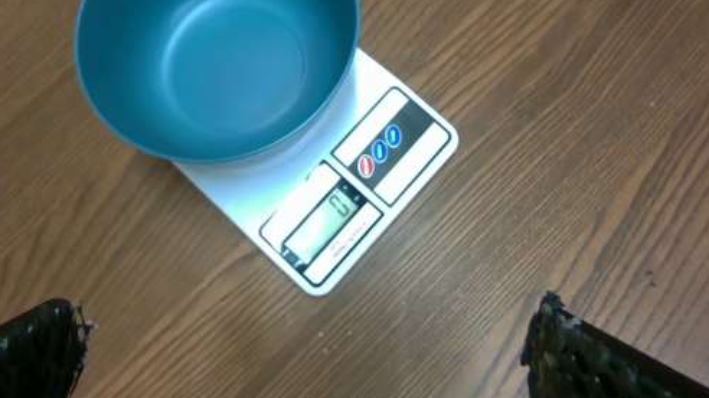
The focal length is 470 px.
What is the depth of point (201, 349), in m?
0.319
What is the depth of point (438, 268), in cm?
31.8
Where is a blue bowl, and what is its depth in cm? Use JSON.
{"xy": [218, 25], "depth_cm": 33.3}
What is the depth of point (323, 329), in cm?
31.6
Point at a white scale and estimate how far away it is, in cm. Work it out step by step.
Position in the image: (314, 195)
Endpoints: (246, 234), (393, 75)
Size in pixels = √((393 − 246)² + (234 − 75)²) = 217 px
Actual size ≈ 15.1 cm
Distance = focal length × actual size / size in pixels = 470 × 15.1 / 217 = 32.7 cm
